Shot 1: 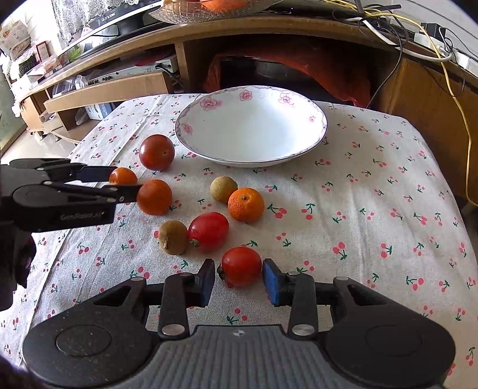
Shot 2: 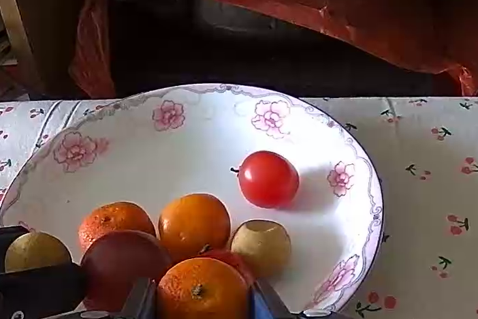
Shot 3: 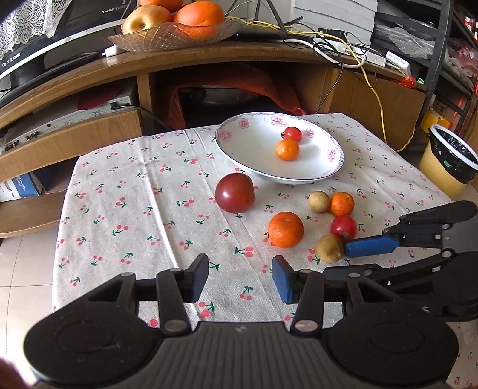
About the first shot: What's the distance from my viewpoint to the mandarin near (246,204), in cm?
Approximately 18.2 cm.
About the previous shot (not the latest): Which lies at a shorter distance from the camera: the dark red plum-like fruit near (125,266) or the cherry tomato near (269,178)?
The dark red plum-like fruit, it seems.
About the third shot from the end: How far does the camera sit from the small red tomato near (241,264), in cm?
Its depth is about 14.8 cm.
